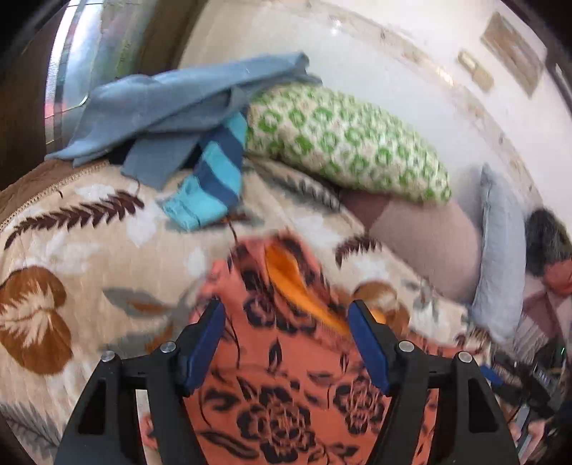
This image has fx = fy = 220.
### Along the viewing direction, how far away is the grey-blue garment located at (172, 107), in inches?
approximately 9.8 in

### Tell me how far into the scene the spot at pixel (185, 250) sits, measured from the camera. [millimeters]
approximately 244 mm

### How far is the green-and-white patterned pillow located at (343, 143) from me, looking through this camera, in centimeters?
approximately 38.2 cm

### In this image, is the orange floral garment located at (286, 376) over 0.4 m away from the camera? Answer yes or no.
no

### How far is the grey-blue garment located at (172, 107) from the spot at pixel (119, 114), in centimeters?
approximately 9.4 cm

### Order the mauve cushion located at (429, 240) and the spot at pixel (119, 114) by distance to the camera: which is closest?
the spot at pixel (119, 114)

